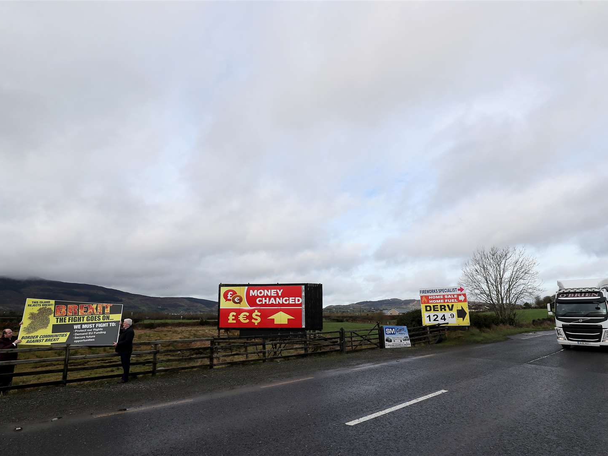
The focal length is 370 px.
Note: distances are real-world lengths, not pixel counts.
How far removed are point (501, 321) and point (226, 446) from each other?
44225mm

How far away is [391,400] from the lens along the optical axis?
850 centimetres

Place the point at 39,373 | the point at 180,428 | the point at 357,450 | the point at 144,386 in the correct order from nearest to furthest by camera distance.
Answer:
the point at 357,450 < the point at 180,428 < the point at 39,373 < the point at 144,386

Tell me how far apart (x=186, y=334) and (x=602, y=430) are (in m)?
49.3

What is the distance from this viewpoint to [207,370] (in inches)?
567

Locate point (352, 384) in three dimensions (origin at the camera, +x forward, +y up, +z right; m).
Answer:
(10.58, -4.54, 1.40)

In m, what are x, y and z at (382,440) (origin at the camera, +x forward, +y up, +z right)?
(5.96, -3.46, 1.27)

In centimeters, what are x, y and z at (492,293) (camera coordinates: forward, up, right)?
(4983, -898, 2556)

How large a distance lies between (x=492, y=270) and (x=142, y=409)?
51107mm

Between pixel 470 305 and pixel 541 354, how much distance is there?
41.2 meters

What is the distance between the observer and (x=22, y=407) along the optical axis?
8.68 meters

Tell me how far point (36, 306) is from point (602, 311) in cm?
2607

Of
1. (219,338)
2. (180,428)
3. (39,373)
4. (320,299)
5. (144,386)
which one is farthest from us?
(320,299)

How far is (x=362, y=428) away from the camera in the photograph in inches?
257

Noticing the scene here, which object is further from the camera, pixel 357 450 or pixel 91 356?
pixel 91 356

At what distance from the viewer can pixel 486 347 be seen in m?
21.2

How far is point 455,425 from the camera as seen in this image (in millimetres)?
6715

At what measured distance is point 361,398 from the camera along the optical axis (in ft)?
29.0

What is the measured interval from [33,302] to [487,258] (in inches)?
2001

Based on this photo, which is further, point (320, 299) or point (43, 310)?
point (320, 299)

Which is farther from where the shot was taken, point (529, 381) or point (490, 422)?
point (529, 381)

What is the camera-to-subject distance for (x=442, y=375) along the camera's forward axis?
11.9 m

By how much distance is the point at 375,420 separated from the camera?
701cm
